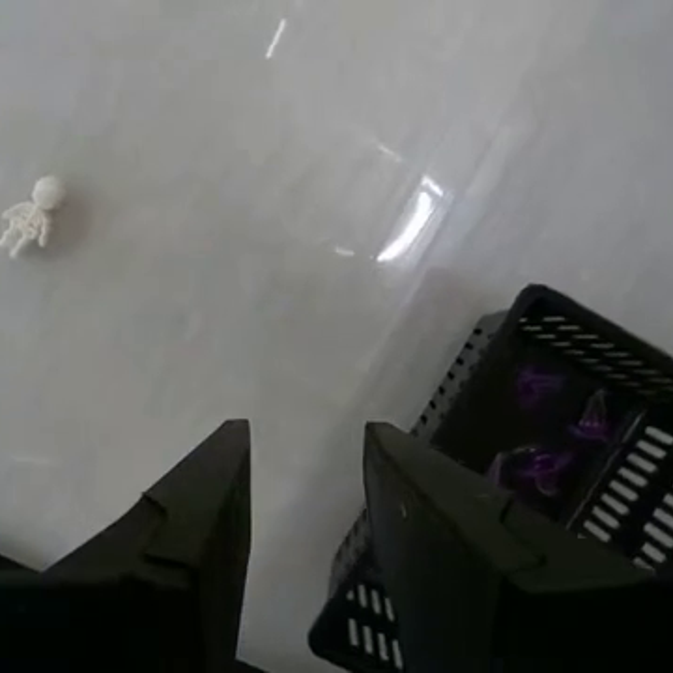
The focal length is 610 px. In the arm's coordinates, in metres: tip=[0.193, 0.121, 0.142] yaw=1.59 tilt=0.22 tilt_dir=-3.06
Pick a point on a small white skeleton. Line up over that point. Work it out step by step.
Small white skeleton: at (30, 221)
Spot straight below the gripper: (285, 341)
Gap right in the image ≈ -0.102 m
Gap up in the image ≈ 0.049 m
Image right, in the arm's axes = (cos(yaw), sin(yaw)) = (cos(1.59), sin(1.59)) = (-0.019, 1.000)
Image up, in the arm's axes = (-sin(yaw), cos(yaw)) = (-1.000, -0.019)
Move = gap right * image right + gap up * image up = -0.102 * (-0.019, 1.000) + 0.049 * (-1.000, -0.019) = (-0.047, -0.103) m
New position = tip + move = (0.193, 0.121) + (-0.047, -0.103) = (0.146, 0.018) m
Length of the move = sqrt((-0.047)^2 + (-0.103)^2) = 0.113 m
Lined up to begin with (within 0.02 m)? 0.113 >= 0.02, so no
